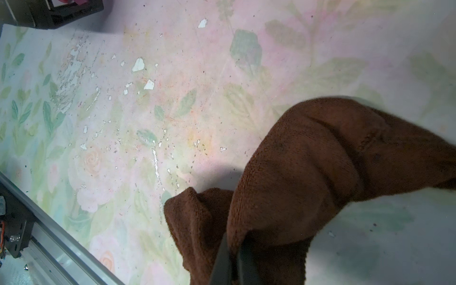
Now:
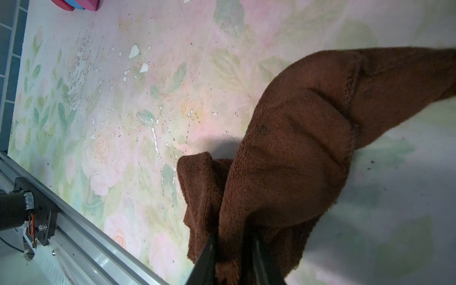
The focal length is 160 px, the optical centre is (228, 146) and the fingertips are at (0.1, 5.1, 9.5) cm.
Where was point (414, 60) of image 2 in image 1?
[427, 145]
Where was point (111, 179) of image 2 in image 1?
[103, 196]
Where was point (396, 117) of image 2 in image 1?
[394, 188]
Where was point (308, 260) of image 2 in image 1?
out of view
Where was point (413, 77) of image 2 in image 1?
[420, 158]
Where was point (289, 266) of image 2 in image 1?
out of view
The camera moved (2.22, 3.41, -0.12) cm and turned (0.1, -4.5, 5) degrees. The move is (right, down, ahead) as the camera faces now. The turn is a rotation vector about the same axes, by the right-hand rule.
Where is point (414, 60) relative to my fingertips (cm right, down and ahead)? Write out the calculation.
In image 1: (427, 145)
Lens distortion: small, but non-square pixels can throw off triangulation
Depth by eye ≈ 9.2 cm
Right of the camera ≈ 10.7 cm
Down from the camera ≈ -4.6 cm
From the fingertips = (right, down, depth) - fingertips = (10.7, -4.6, 9.2) - (0.1, 5.1, 9.5) = (10.6, -9.7, -0.3) cm
Between the fingers? no
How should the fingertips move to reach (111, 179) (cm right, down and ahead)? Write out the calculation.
In image 1: (103, 196)
Lens distortion: small
Without the rotation = (103, 196) rotated by (-0.1, 4.5, -5) degrees = (126, 203)
Shift in y = 203 - 179 = 24 px
Pixels from centre = 203 - 146 = 57 px
Depth = (focal length * move down - pixels from centre * move ahead) / shift = (160 * 3.41 - 57 * (-0.12)) / 24 = (545.6 - (-6.84)) / 24 = 552.44 / 24 = 23.0 cm
Right of the camera ≈ -16.8 cm
Down from the camera ≈ 4.5 cm
From the fingertips = (right, down, depth) - fingertips = (-16.8, 4.5, 23.0) - (0.1, 5.1, 9.5) = (-16.9, -0.6, 13.5) cm
Between the fingers? no
